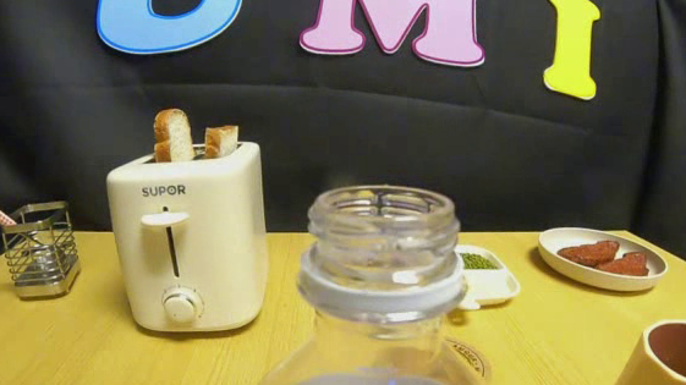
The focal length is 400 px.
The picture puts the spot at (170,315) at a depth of 30.2 centimeters.
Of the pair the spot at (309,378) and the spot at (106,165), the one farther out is the spot at (106,165).
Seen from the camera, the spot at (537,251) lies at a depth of 55.4 centimeters.
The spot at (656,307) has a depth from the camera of 35.6 centimeters.
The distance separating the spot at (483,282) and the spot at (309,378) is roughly 37.4 centimeters.
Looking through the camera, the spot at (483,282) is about 41.5 centimeters away.
